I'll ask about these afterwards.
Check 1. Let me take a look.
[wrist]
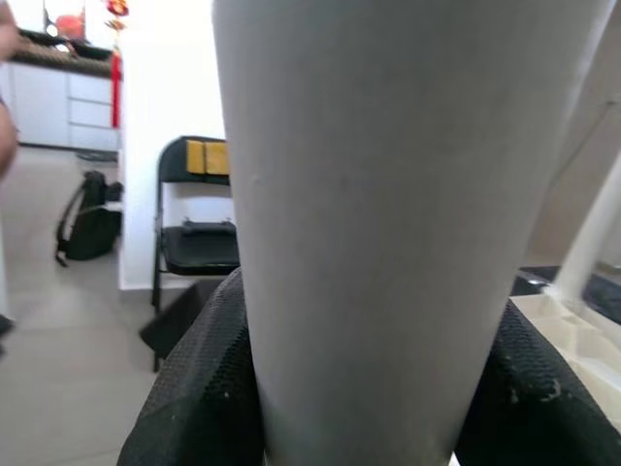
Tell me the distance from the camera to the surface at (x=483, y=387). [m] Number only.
0.060
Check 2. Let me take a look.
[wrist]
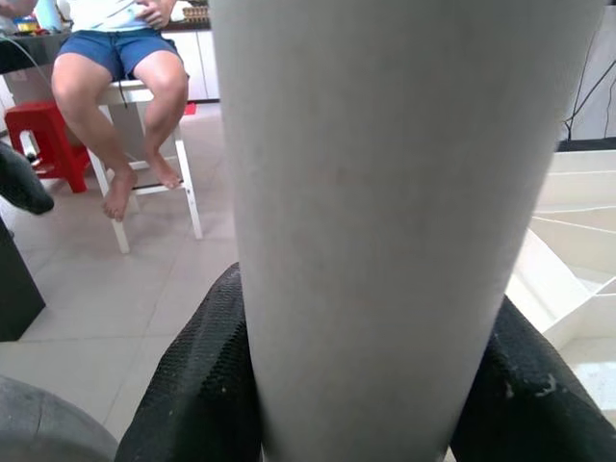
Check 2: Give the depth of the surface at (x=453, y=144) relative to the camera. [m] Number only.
0.044
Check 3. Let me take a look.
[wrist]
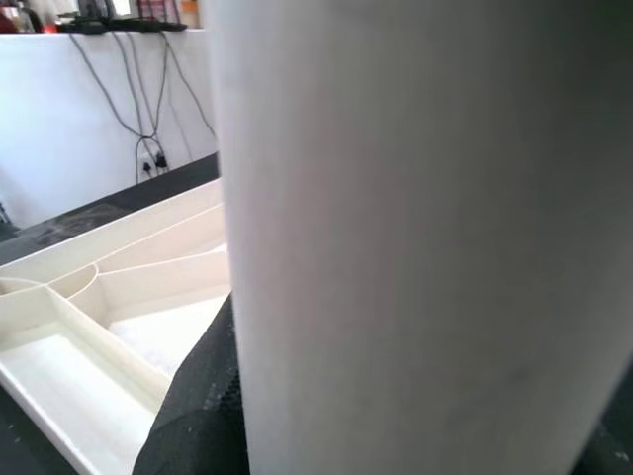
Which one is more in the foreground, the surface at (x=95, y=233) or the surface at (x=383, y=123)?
surface at (x=383, y=123)
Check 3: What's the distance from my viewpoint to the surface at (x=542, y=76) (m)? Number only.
0.041
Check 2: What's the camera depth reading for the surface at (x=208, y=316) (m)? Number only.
0.066
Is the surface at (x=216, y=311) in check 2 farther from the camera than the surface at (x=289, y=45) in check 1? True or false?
true
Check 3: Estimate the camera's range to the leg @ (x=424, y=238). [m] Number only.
0.049
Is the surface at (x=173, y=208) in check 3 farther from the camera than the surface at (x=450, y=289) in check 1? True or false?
true
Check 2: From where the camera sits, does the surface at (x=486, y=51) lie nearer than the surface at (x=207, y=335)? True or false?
true
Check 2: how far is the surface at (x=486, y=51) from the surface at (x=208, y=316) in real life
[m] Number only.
0.055
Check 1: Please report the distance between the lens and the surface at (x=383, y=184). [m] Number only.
0.047
